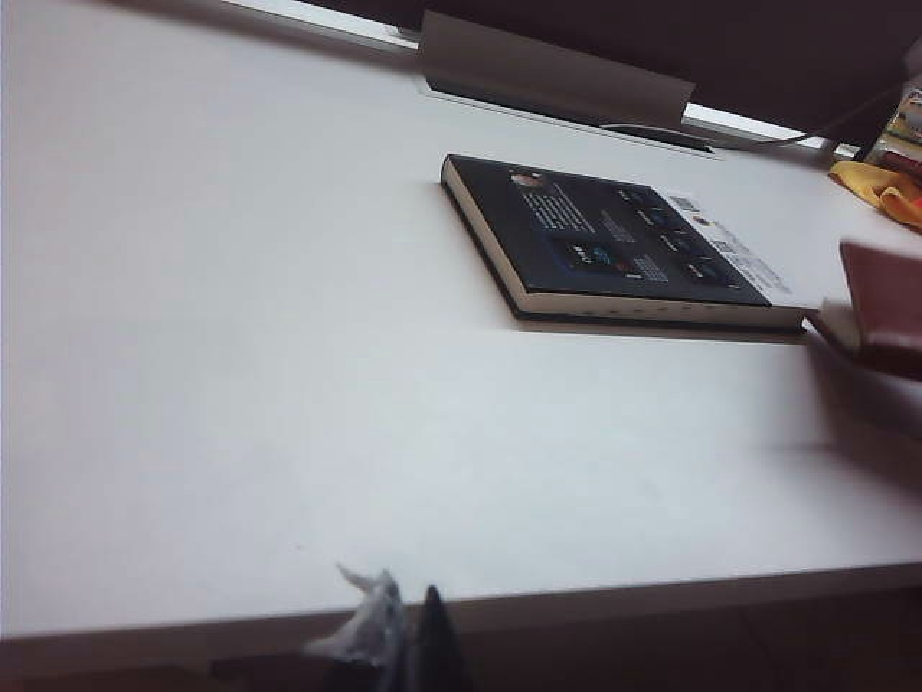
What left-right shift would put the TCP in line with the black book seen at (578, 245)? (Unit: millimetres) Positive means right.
74

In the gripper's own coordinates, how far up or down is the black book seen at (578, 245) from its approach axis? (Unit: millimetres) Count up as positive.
-69

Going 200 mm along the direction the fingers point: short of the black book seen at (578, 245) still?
Yes.

